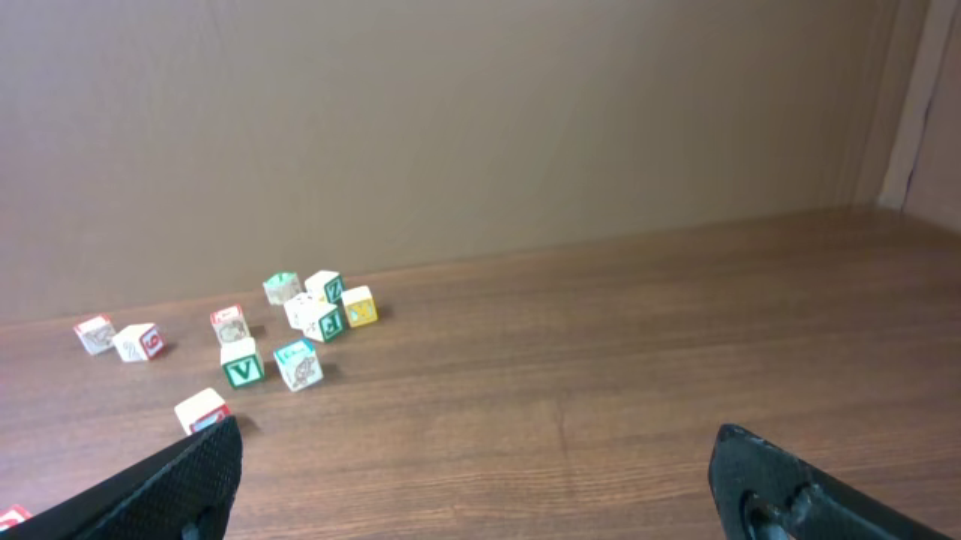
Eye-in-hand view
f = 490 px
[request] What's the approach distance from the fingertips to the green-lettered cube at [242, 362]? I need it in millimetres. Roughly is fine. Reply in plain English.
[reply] 288 millimeters or so.
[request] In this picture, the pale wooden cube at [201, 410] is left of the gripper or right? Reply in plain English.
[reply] Left, as far as I can tell.
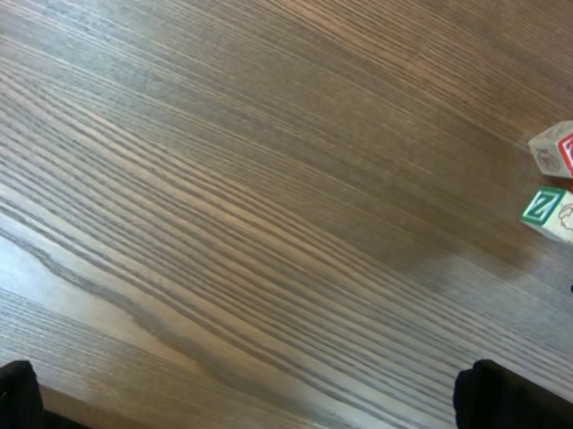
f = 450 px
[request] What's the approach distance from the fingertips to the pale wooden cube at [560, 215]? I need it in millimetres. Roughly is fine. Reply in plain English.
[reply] 212 millimeters or so.
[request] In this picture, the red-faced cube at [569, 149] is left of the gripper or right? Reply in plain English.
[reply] Right, as far as I can tell.
